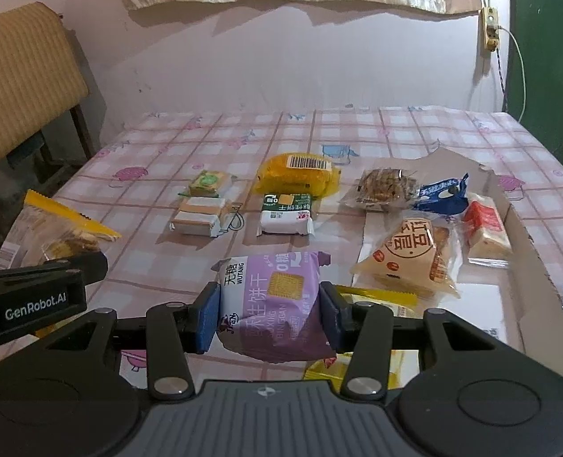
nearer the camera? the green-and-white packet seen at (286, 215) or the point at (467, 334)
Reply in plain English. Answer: From the camera's viewpoint, the closer of the green-and-white packet seen at (286, 215) and the point at (467, 334) is the point at (467, 334).
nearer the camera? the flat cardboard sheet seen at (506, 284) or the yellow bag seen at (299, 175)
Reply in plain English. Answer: From the camera's viewpoint, the closer of the flat cardboard sheet seen at (506, 284) and the yellow bag seen at (299, 175) is the flat cardboard sheet.
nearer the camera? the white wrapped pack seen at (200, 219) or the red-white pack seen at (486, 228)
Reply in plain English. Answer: From the camera's viewpoint, the closer of the white wrapped pack seen at (200, 219) and the red-white pack seen at (486, 228) is the red-white pack.
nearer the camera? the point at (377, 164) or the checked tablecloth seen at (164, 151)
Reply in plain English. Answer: From the camera's viewpoint, the closer of the point at (377, 164) and the checked tablecloth seen at (164, 151) is the point at (377, 164).
